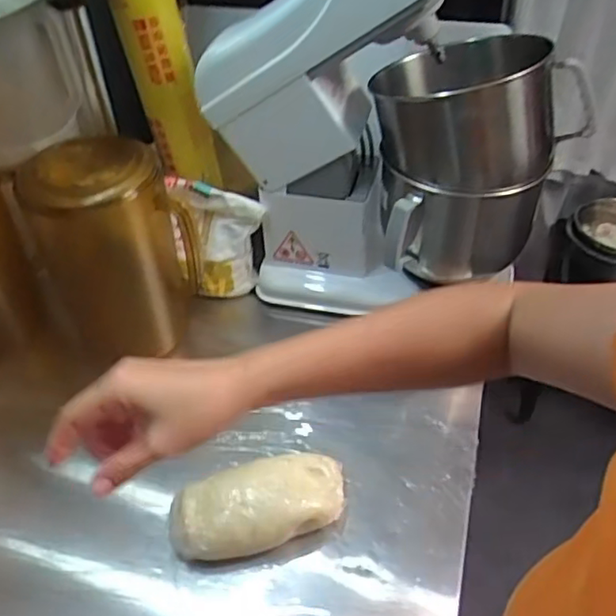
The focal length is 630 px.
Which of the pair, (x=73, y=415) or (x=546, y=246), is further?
(x=546, y=246)

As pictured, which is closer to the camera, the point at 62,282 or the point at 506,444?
the point at 62,282

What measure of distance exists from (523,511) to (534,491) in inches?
2.16

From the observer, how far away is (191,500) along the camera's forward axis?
71.6 centimetres

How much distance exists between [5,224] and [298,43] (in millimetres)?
484

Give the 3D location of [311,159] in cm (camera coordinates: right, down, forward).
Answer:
(0.5, -20.7, 88.5)

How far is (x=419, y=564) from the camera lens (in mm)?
724

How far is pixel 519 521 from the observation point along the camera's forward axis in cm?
151.1

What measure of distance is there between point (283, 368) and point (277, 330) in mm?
621

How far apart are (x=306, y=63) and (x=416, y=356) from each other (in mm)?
480

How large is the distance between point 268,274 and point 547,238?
128.6cm

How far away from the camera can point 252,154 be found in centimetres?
89.6

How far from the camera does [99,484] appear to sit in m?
0.409

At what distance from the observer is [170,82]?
95.0 centimetres

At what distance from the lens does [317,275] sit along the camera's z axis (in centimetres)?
101.9

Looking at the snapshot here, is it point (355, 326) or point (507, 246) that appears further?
point (507, 246)

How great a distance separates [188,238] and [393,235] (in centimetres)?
32.3

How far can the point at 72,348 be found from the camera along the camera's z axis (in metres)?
1.056

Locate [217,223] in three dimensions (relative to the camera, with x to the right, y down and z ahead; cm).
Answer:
(-13.9, -13.0, 97.5)

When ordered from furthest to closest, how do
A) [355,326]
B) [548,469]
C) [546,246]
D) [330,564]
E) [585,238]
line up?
1. [546,246]
2. [585,238]
3. [548,469]
4. [330,564]
5. [355,326]

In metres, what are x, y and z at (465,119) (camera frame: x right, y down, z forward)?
(0.185, -0.222, 0.747)

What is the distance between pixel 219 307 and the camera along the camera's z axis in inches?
41.47

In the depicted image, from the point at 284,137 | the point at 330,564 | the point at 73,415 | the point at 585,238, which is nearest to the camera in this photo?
the point at 73,415
